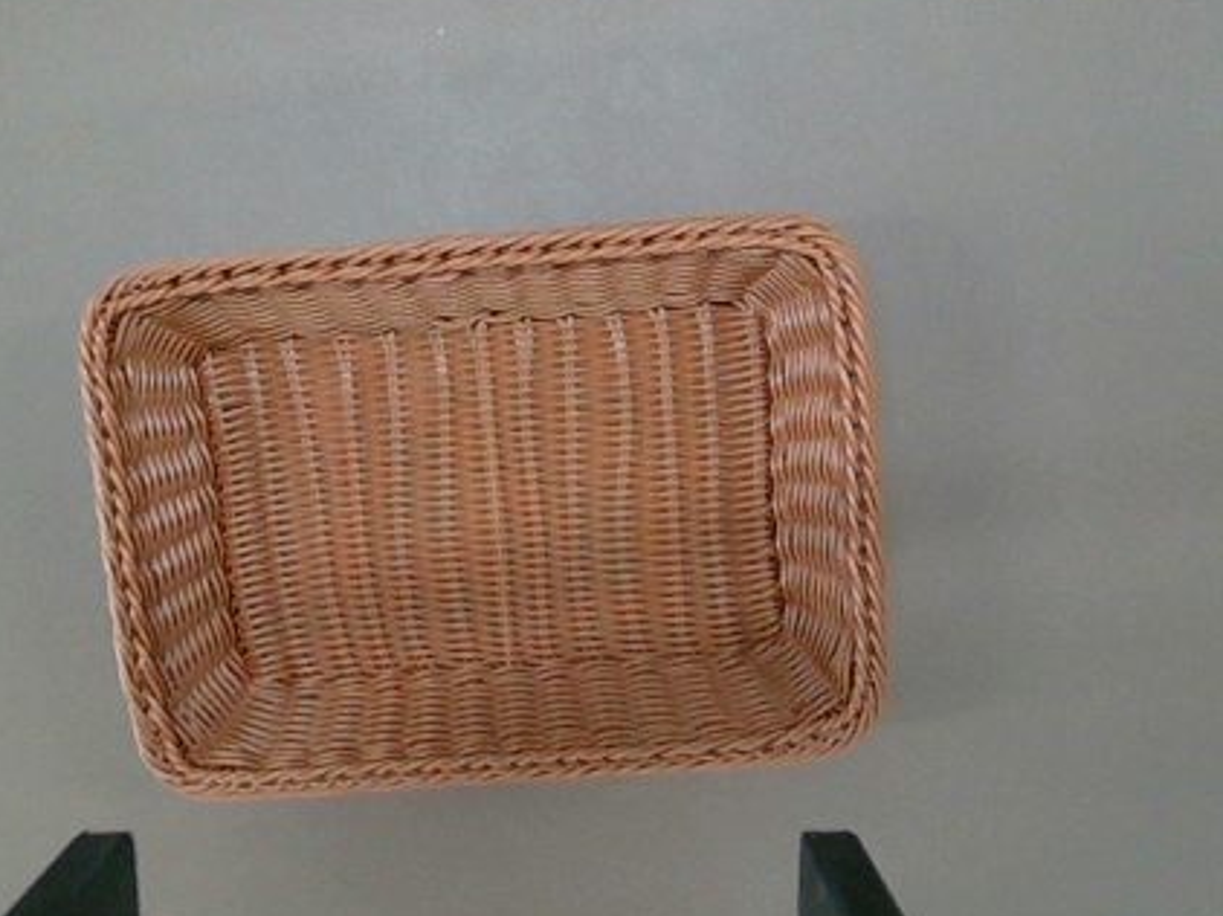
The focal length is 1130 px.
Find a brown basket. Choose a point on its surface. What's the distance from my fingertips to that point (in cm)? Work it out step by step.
Where the fingertips would meet: at (471, 857), depth ≈ 16.4 cm
Brown basket: at (470, 508), depth ≈ 55.1 cm
Forward = object depth - fingertip depth = 55.1 - 16.4 = 38.7 cm
Right of the fingertips ≈ -2.5 cm
Down from the fingertips ≈ -2.5 cm
Distance = √(forward² + right² + down²) = √(38.7² + (-2.5)² + (-2.5)²) = 38.9 cm
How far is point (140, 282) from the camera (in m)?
0.483
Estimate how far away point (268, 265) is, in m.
0.484
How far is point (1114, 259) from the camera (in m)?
0.537
